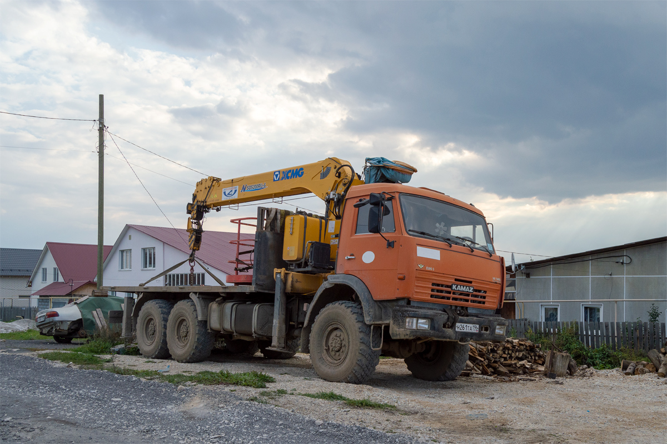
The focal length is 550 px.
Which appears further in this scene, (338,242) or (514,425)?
(338,242)

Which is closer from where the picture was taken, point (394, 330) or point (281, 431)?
point (281, 431)

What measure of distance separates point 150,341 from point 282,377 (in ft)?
16.1

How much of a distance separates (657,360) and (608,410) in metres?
4.70

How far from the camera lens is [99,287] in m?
15.1

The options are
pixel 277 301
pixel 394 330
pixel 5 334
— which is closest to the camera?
pixel 394 330

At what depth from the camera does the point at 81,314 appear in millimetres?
17969

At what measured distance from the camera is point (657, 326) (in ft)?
41.9

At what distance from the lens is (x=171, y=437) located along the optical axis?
5273mm

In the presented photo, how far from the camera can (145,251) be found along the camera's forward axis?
108 feet

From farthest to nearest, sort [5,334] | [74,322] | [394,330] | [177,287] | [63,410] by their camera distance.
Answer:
1. [5,334]
2. [74,322]
3. [177,287]
4. [394,330]
5. [63,410]

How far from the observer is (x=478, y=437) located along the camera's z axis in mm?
5680

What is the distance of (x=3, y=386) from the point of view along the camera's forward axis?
8.20 metres

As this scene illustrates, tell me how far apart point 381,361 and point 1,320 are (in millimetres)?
29968

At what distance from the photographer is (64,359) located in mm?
11289

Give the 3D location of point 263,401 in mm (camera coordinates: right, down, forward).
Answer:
(-858, 2188, 6719)

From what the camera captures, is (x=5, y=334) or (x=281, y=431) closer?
(x=281, y=431)

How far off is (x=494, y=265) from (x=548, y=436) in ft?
11.6

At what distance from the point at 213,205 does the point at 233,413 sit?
7731 millimetres

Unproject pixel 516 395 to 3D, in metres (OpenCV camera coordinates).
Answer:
(2.84, 2.70, 8.55)

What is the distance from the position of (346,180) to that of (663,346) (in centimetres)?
819

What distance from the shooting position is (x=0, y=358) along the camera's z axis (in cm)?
1189

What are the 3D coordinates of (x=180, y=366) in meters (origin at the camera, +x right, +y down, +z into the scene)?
(-2.98, 2.83, 10.75)
